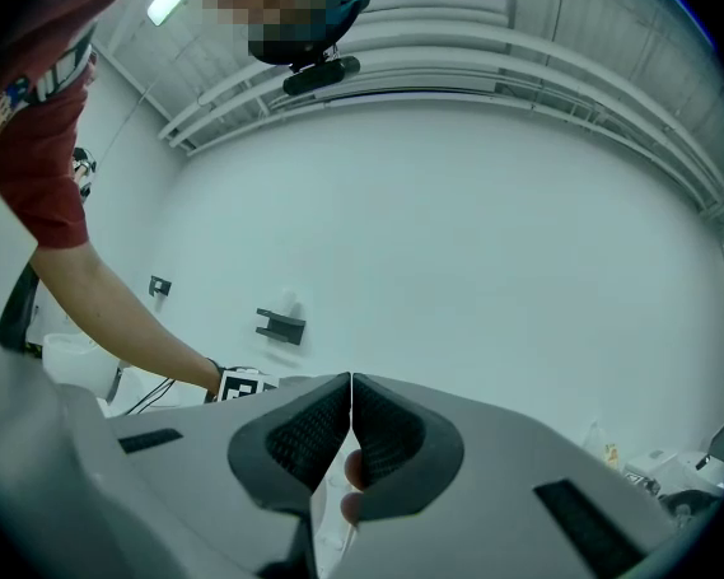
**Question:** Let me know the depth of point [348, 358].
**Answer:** 62.0 centimeters, roughly.

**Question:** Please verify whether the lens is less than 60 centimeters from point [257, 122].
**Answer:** Nope.

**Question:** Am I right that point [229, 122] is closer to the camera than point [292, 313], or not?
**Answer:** Nope.

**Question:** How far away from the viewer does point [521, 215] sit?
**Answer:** Roughly 60.5 centimeters.

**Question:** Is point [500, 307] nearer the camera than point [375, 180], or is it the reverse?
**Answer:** Point [500, 307], I think.

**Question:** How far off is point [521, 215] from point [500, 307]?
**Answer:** That's roughly 39.3 centimeters.

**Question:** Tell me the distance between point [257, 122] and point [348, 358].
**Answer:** About 182.6 centimeters.

